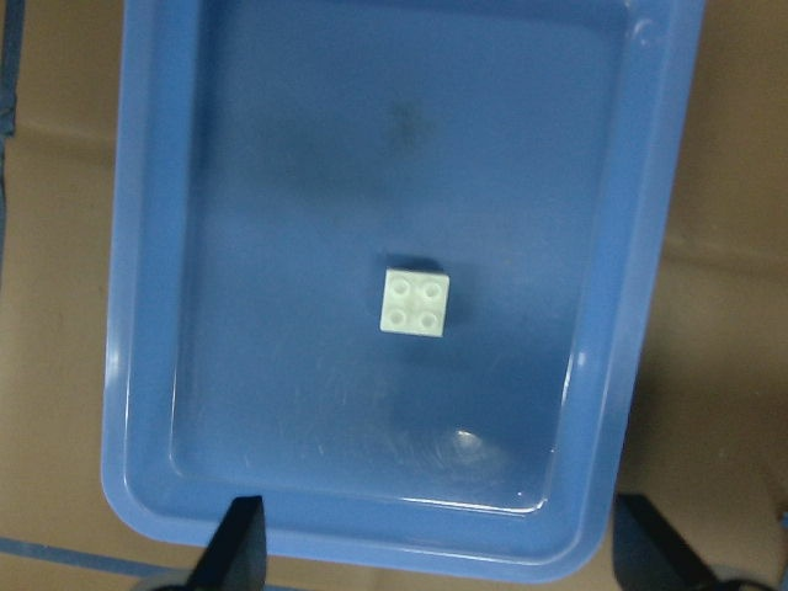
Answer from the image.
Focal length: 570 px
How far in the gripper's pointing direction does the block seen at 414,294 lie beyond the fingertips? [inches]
Projected onto the approach axis, the distance from the fingertips to the block seen at 414,294 comes to 5.4 in.
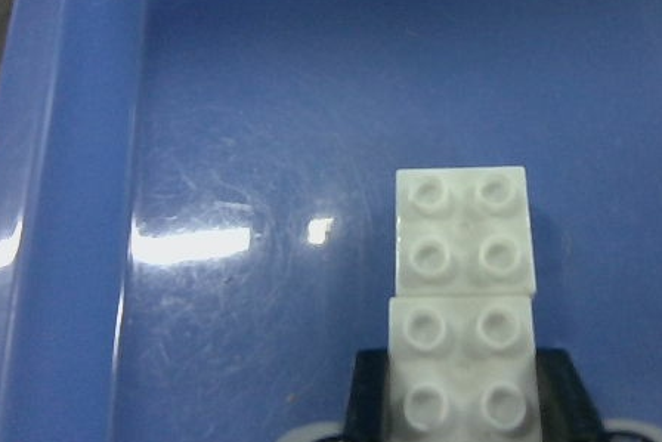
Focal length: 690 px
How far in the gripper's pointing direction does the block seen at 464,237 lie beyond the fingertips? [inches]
Projected onto the approach axis, the distance from the fingertips to the block seen at 464,237 comes to 0.2 in.
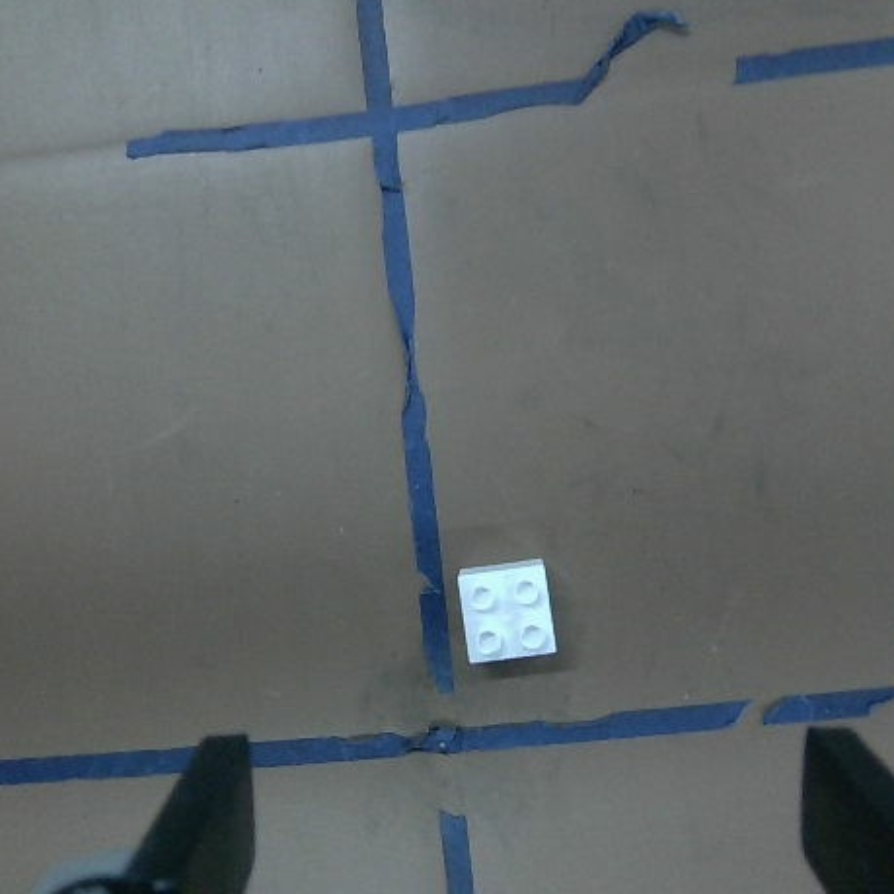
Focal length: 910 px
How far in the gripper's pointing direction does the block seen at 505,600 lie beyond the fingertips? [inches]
Projected onto the approach axis, the distance from the fingertips to the block seen at 505,600 comes to 6.4 in.
